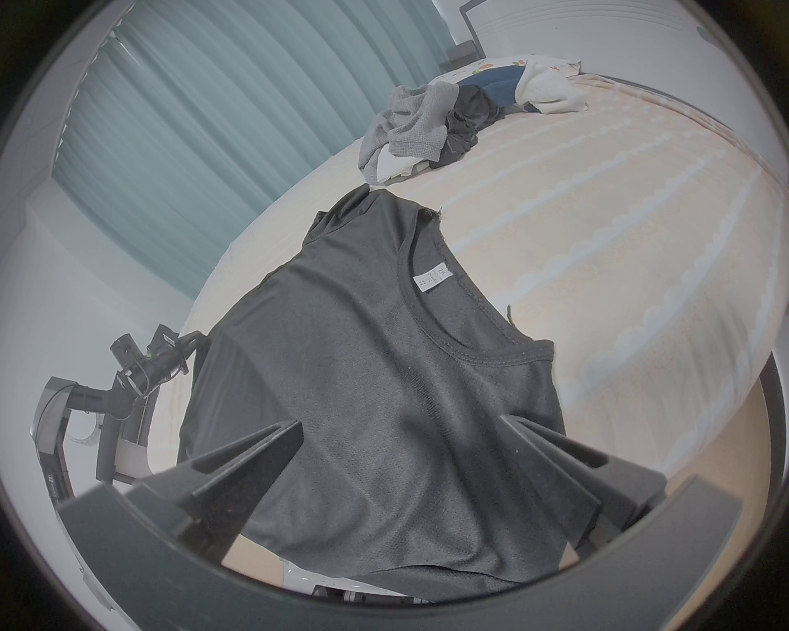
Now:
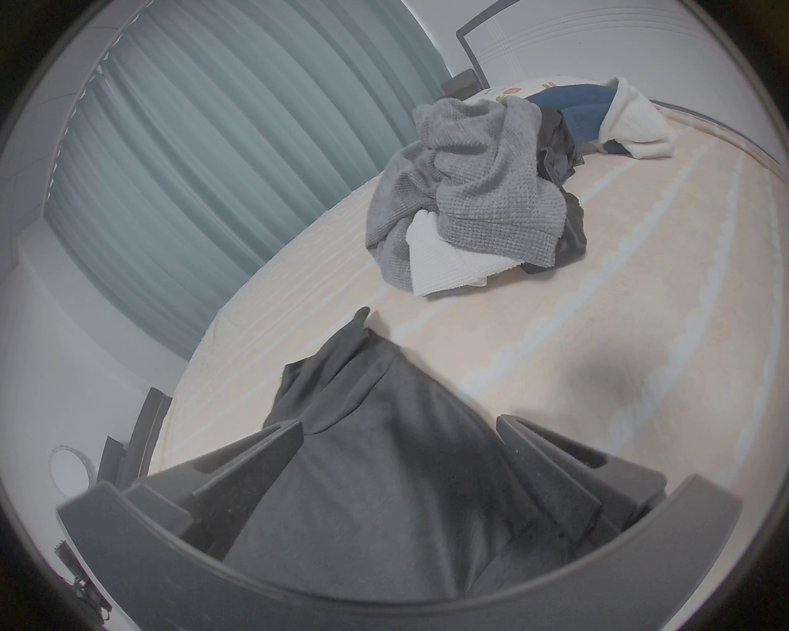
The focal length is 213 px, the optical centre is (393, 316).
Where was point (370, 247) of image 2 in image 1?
[361, 167]
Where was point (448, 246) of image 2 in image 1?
[392, 156]
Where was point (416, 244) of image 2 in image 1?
[380, 158]
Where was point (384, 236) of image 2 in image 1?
[368, 159]
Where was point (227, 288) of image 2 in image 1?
[236, 226]
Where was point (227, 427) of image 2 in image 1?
[256, 279]
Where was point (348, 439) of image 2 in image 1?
[337, 232]
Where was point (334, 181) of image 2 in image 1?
[339, 130]
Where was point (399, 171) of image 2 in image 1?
[377, 124]
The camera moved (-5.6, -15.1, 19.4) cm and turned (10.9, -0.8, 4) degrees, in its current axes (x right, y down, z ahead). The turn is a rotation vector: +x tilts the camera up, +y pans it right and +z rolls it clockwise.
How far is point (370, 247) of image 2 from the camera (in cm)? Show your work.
Match in image 1: (361, 167)
Lens distortion: too large to triangulate
Depth ≈ 27.6 cm
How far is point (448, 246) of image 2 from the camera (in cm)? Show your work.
Match in image 1: (392, 156)
Lens distortion: too large to triangulate
Depth ≈ 15.7 cm
